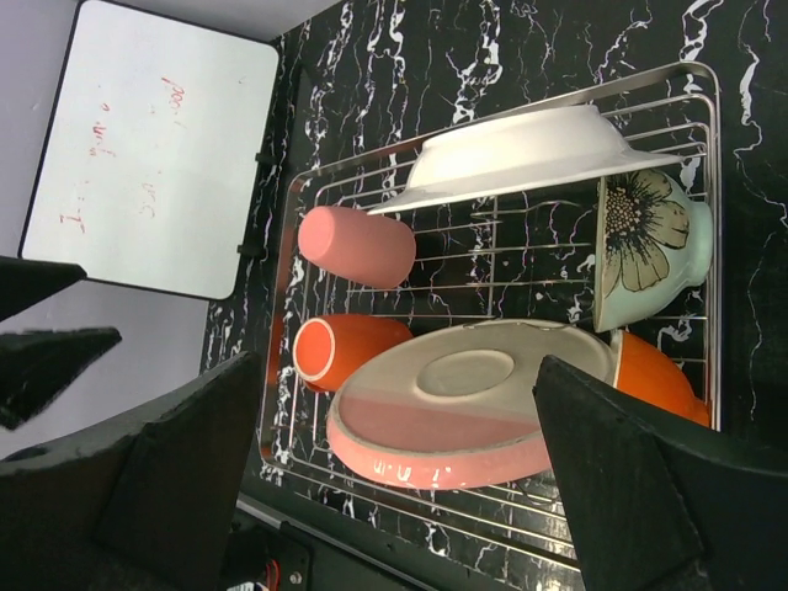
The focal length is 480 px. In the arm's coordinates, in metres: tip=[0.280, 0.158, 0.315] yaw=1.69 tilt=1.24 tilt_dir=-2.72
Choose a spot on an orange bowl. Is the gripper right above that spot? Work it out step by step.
Orange bowl: at (647, 374)
Going straight down, the gripper lands at: (651, 397)
Gap right in the picture: about 0.027 m
Gap up in the picture: about 0.008 m
Picture right, in the arm's axes = (cos(yaw), sin(yaw)) = (cos(1.69), sin(1.69)) = (-0.119, 0.993)
Picture up, in the arm's axes = (-sin(yaw), cos(yaw)) = (-0.993, -0.119)
Move = gap right * picture right + gap up * picture up = 0.027 * (-0.119, 0.993) + 0.008 * (-0.993, -0.119) = (-0.011, 0.026) m
New position = tip + move = (0.280, 0.158) + (-0.011, 0.026) = (0.269, 0.184) m
Length of the move = sqrt((-0.011)^2 + 0.026^2) = 0.028 m
Lined up (within 0.02 m)? 0.028 >= 0.02, so no
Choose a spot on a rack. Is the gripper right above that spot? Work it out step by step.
Rack: at (505, 255)
Going straight down, the gripper lands at: (651, 397)
Gap right in the picture: about -0.114 m
Gap up in the picture: about 0.141 m
Picture right, in the arm's axes = (cos(yaw), sin(yaw)) = (cos(1.69), sin(1.69)) = (-0.119, 0.993)
Picture up, in the arm's axes = (-sin(yaw), cos(yaw)) = (-0.993, -0.119)
Move = gap right * picture right + gap up * picture up = -0.114 * (-0.119, 0.993) + 0.141 * (-0.993, -0.119) = (-0.126, -0.130) m
New position = tip + move = (0.280, 0.158) + (-0.126, -0.130) = (0.154, 0.028) m
Length of the move = sqrt((-0.126)^2 + (-0.130)^2) = 0.181 m
Lined up (within 0.02 m)? 0.181 >= 0.02, so no
